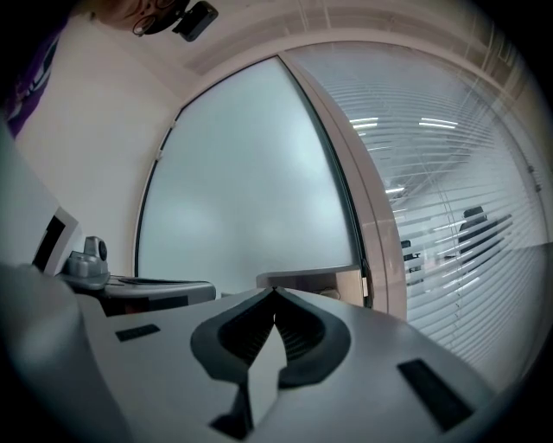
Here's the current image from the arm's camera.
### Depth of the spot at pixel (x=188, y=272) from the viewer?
roughly 12.0 in

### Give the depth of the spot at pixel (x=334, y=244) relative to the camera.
roughly 8.1 in

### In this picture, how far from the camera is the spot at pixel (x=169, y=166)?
roughly 20.2 in

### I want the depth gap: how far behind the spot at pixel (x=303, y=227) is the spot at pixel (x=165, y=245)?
roughly 5.7 in

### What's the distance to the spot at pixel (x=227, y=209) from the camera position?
roughly 11.8 in

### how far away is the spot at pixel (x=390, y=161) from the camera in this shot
roughly 7.7 in

